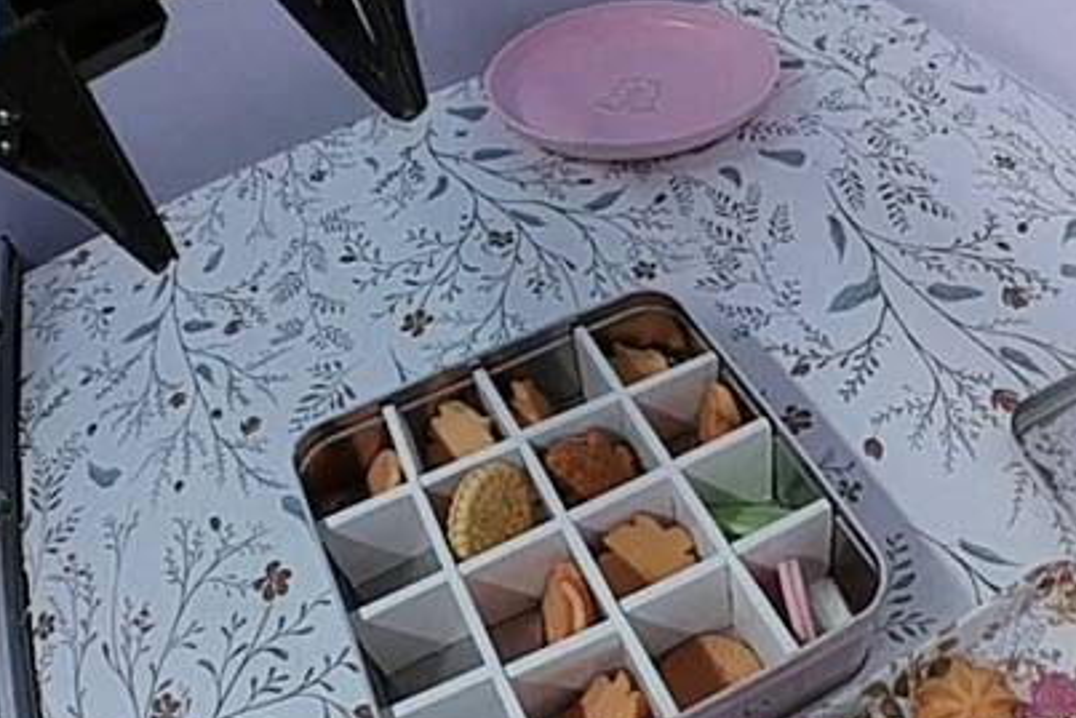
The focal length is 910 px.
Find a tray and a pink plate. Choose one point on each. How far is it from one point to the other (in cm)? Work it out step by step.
Tray: pixel (465, 681), depth ≈ 29.4 cm
Pink plate: pixel (634, 78), depth ≈ 61.2 cm
Difference in the image plane ≈ 32.8 cm
Depth difference = 61.2 - 29.4 = 31.8 cm
Total distance = sqrt(difference in the image plane^2 + depth difference^2) = sqrt(32.8^2 + 31.8^2) = 45.7 cm
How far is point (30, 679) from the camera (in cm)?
35.7
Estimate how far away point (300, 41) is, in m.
0.621
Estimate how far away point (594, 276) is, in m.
0.490
